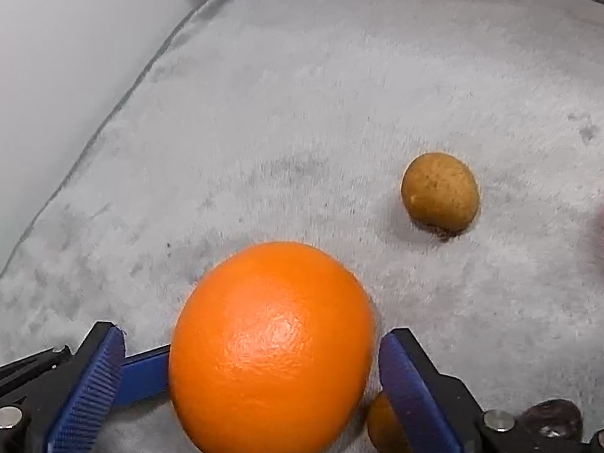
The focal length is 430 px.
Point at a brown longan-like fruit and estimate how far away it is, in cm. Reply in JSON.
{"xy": [440, 192], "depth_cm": 13.7}
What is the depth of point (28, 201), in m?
0.31
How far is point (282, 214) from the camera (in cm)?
19.2
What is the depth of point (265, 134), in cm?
22.1
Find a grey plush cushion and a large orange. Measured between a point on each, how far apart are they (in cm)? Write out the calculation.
Grey plush cushion: at (383, 93), depth ≈ 19.3 cm
Large orange: at (276, 355), depth ≈ 10.9 cm
Difference across the image ≈ 11.2 cm
Depth difference = 19.3 − 10.9 = 8.4 cm
Straight-line distance = √(difference across the image² + depth difference²) = √(11.2² + 8.4²) = 14.0 cm
